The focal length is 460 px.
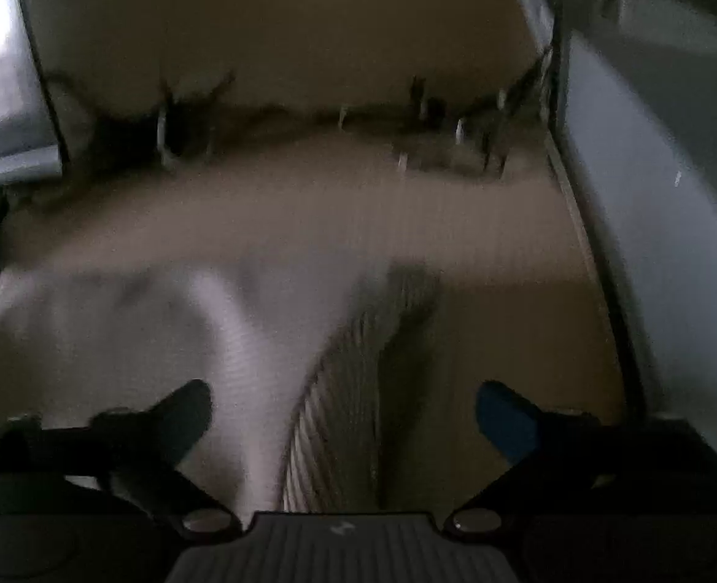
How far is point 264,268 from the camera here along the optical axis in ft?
0.958

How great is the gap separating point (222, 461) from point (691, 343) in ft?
0.683

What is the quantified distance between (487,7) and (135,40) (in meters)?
0.360

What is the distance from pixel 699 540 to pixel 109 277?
1.165 feet

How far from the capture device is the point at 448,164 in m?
0.369

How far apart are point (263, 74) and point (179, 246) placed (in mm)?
204

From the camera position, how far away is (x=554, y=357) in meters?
0.239

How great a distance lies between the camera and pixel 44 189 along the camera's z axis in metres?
0.447

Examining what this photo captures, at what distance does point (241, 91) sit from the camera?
416 mm

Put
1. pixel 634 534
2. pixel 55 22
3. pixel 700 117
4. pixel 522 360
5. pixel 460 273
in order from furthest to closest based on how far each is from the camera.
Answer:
pixel 55 22, pixel 460 273, pixel 522 360, pixel 700 117, pixel 634 534

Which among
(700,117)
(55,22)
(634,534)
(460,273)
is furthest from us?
(55,22)

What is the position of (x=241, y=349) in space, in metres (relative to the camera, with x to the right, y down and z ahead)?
(-0.064, 0.032, 0.246)

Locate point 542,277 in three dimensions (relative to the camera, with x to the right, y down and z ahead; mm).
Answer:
(119, -8, 280)

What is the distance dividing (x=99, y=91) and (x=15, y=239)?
0.658 feet

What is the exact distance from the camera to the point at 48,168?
11.50 inches

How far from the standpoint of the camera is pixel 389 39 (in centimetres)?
37.9

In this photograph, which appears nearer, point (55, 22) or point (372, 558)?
point (372, 558)

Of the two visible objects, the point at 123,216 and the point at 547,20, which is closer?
the point at 547,20

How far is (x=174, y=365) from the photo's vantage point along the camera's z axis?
247 millimetres

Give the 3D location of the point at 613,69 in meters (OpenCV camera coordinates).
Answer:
(0.151, -0.129, 0.216)

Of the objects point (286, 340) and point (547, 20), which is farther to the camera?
point (547, 20)

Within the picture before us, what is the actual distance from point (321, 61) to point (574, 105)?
0.789 feet

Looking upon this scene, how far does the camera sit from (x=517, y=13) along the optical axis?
1.109 feet
